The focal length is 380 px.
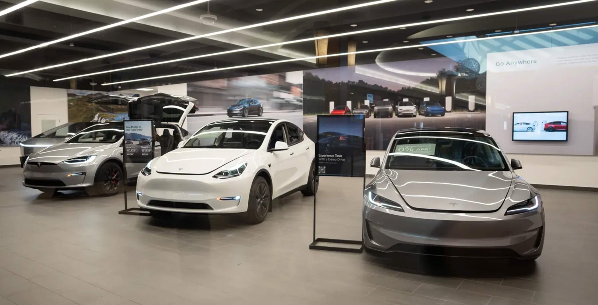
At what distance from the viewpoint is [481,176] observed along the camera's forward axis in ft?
11.9

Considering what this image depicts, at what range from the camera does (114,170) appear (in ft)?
23.7

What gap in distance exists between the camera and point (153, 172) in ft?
15.7

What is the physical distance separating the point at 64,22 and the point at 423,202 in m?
9.67

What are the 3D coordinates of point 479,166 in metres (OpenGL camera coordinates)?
(1.85, -0.14, -3.93)

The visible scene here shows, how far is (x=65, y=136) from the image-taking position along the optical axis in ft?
34.4

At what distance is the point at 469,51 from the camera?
968 centimetres

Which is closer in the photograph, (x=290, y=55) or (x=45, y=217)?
(x=45, y=217)

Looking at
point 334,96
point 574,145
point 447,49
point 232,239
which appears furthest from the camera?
point 334,96

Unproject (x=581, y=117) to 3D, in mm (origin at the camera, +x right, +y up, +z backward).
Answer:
(6086, 764, -8281)

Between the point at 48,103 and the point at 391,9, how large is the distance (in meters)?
11.6

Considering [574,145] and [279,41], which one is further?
[279,41]

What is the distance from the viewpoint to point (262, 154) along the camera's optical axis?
517 cm

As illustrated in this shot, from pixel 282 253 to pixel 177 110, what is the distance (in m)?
5.06

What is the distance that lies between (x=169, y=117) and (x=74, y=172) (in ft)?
7.32

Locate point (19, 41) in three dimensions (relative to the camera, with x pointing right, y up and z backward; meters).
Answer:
(-7.75, 3.08, -10.66)

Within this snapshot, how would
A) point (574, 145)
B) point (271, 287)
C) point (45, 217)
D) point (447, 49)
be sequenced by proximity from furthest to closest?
point (447, 49)
point (574, 145)
point (45, 217)
point (271, 287)

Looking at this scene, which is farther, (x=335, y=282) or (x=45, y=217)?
(x=45, y=217)

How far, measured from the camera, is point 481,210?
122 inches

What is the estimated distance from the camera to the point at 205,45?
11.3m

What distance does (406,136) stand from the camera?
4535 millimetres

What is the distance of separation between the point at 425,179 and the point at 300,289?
5.13ft

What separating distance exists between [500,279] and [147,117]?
7.22 meters
